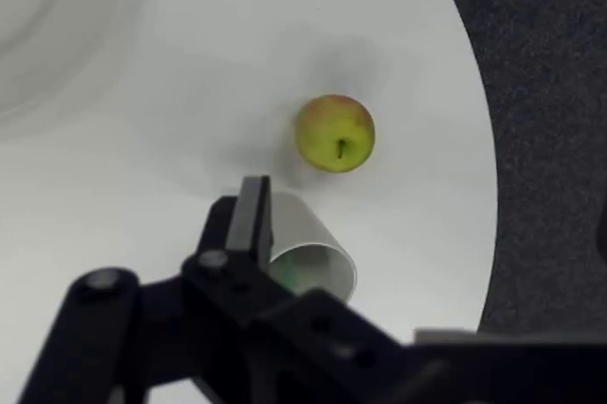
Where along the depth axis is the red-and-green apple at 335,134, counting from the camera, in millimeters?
502 millimetres

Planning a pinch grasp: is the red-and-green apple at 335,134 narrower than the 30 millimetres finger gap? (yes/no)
no

